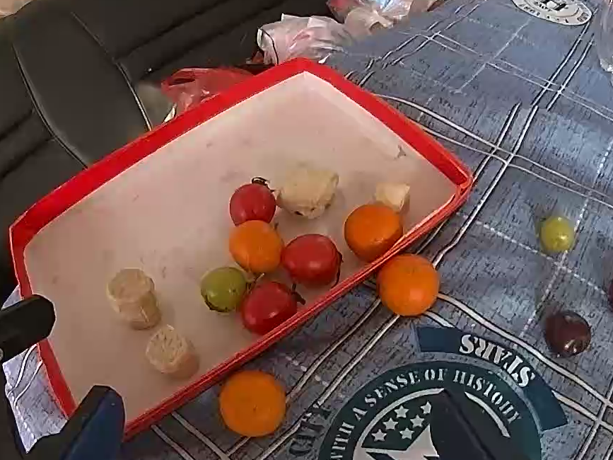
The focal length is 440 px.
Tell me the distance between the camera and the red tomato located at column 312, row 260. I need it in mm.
254 millimeters
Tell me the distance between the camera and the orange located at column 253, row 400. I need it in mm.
218 millimeters
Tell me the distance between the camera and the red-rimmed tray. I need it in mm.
325 millimeters
